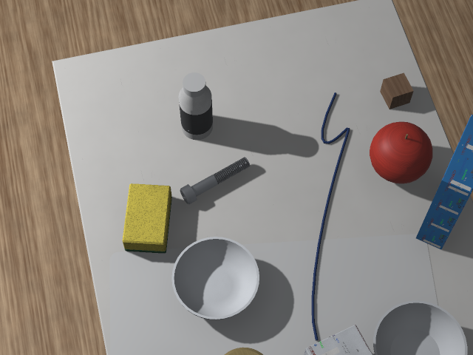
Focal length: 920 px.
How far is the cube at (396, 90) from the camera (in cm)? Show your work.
Real span ≈ 4.4 cm
Edge pixels: (390, 77), (403, 104)
Apparent span = √((403 - 390)² + (104 - 77)²) = 30 px
Depth = focal length × real span / apparent span = 920 × 4.4 / 30 = 134.9 cm
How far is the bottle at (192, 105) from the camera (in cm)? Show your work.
Real span ≈ 4.2 cm
Edge pixels: (180, 106), (211, 105)
Apparent span = √((211 - 180)² + (106 - 105)²) = 31 px
Depth = focal length × real span / apparent span = 920 × 4.2 / 31 = 124.6 cm
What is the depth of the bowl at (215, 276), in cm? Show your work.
Real span ≈ 10.8 cm
Edge pixels: (185, 307), (245, 248)
Apparent span = √((245 - 185)² + (307 - 248)²) = 84 px
Depth = focal length × real span / apparent span = 920 × 10.8 / 84 = 118.3 cm
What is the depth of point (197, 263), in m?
1.198
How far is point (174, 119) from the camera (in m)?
1.307
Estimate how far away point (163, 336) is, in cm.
116.2
